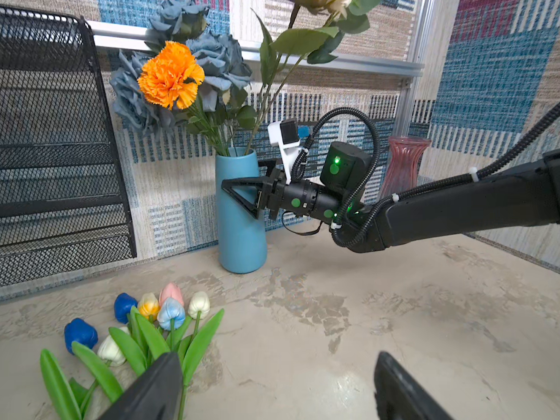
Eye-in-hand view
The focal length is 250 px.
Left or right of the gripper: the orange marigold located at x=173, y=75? left
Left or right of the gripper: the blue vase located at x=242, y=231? left
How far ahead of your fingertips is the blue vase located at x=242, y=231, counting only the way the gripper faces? 35.2 cm
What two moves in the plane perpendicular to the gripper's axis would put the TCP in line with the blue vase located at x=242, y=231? 5.6 cm to the left / 14.2 cm down
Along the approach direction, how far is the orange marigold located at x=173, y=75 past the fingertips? 30.8 cm
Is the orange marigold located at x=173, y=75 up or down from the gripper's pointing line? up
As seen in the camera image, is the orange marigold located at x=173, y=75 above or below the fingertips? above
